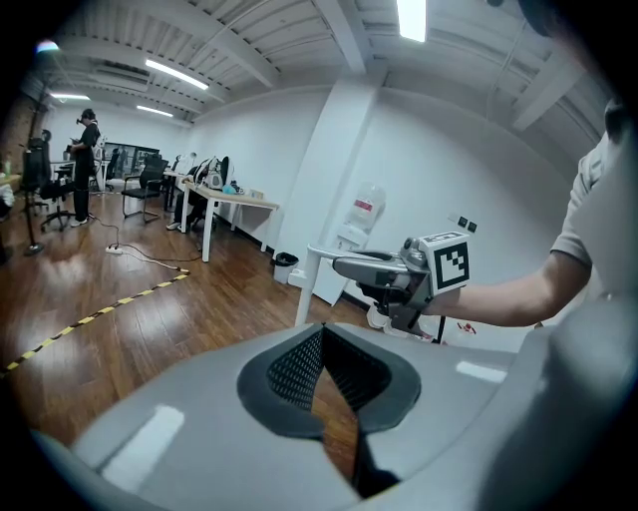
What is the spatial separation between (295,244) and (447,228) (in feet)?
5.537

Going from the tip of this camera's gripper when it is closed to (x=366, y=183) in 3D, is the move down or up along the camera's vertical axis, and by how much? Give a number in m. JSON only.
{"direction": "up", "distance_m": 0.724}

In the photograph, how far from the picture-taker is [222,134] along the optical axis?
259.4cm

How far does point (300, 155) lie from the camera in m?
1.868

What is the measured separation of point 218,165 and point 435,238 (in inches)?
82.61

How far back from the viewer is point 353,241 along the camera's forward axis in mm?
1429

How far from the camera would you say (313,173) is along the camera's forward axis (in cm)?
157.6

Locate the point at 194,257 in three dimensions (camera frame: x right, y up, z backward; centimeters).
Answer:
(-143.8, -7.8, -142.9)

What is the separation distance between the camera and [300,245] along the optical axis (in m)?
1.765

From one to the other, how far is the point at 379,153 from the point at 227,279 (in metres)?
2.114

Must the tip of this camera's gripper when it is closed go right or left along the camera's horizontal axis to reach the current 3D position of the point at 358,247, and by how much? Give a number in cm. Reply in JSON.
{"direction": "right", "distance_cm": 35.7}

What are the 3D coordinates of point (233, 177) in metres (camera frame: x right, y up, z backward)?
(-1.685, 1.440, -2.517)

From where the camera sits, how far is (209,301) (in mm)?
1027

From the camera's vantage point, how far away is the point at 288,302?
1422 millimetres

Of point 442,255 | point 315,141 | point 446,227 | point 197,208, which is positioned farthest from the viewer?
point 197,208

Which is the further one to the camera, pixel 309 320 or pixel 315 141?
pixel 315 141

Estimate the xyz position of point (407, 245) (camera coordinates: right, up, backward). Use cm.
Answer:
(14.2, 1.0, -22.7)

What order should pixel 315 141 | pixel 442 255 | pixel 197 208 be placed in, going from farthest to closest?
pixel 197 208 > pixel 315 141 > pixel 442 255

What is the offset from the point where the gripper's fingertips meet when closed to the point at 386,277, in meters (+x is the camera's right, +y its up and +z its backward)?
(0.083, 0.016, -0.087)

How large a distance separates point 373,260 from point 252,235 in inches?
101.53

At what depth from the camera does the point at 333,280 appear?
1.568 m

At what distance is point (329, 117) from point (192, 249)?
7.505 feet

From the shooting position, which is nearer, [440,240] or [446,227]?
[440,240]

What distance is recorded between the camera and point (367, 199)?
136.2 centimetres

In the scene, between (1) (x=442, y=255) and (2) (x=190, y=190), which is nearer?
(1) (x=442, y=255)

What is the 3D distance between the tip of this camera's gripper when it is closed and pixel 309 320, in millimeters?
1326

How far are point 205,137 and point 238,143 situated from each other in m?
1.930
